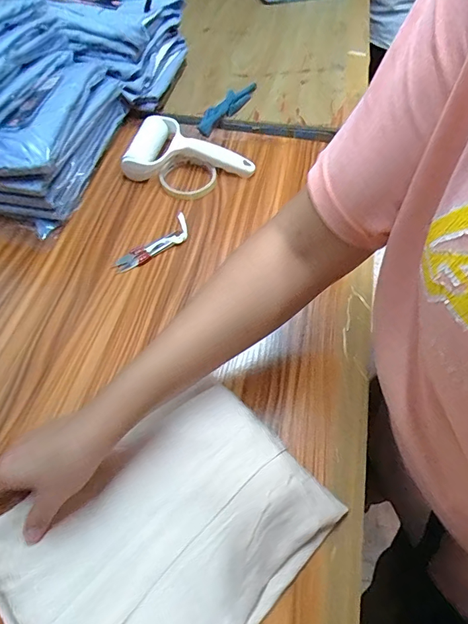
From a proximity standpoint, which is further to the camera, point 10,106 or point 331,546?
point 10,106

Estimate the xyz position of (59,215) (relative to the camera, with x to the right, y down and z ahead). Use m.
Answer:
(-0.238, -0.132, 0.543)

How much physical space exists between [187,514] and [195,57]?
2.646 ft

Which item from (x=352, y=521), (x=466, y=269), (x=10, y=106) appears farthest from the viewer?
(x=10, y=106)

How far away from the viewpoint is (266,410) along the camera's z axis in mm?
418

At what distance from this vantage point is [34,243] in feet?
1.751

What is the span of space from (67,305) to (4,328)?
7.4 cm

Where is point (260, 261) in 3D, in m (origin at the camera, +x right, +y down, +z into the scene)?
(0.021, -0.041, 0.323)

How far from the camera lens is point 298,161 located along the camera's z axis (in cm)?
63.6

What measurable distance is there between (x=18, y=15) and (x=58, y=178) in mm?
218

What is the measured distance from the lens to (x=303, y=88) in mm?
740

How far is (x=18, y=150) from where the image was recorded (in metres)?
0.491

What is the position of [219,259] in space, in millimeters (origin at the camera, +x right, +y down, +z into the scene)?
(-19, -71, 537)

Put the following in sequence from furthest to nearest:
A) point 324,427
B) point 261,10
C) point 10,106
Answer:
point 261,10 > point 10,106 > point 324,427

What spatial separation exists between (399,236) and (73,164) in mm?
463

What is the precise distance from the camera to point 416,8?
0.224 metres

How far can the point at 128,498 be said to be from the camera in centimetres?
34.0

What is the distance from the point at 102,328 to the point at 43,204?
193 millimetres

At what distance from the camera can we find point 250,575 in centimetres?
31.7

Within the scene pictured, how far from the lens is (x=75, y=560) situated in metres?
0.323

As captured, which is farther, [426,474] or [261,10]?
[261,10]

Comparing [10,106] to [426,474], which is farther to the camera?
[10,106]

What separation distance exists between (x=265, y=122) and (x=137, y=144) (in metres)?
0.227
